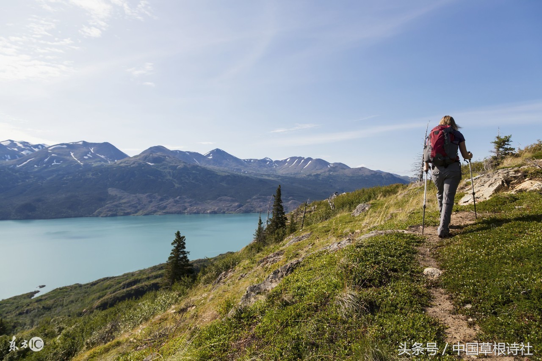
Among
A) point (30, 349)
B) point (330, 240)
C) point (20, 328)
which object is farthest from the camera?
point (20, 328)

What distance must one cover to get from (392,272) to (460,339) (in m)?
2.05

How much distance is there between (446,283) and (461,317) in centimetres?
101

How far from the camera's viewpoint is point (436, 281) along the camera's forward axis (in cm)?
546

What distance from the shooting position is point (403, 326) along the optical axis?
4.30 meters

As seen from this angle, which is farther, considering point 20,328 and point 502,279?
point 20,328

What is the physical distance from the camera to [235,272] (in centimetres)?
1805

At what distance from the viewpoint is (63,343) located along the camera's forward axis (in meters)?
14.1

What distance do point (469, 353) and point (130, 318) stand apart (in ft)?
65.3

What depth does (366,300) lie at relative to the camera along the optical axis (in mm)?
5047

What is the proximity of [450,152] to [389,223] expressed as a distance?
4.58m

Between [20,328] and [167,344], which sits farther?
[20,328]

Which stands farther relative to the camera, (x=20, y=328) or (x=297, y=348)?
(x=20, y=328)

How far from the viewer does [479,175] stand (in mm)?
14789

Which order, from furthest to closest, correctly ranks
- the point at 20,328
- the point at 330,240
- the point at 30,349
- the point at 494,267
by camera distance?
the point at 20,328 → the point at 30,349 → the point at 330,240 → the point at 494,267

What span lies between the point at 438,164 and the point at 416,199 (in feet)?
28.8

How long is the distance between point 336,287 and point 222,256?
61382mm

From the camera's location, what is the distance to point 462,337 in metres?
3.95

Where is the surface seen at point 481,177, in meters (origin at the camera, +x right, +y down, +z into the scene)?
(12.90, -0.21, 14.42)

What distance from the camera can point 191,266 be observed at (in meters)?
40.1

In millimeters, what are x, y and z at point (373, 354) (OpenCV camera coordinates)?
(1654, 2810, 3787)

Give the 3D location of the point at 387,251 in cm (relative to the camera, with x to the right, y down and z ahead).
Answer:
(331, 202, 669)

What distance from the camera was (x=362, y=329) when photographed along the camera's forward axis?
4402 millimetres
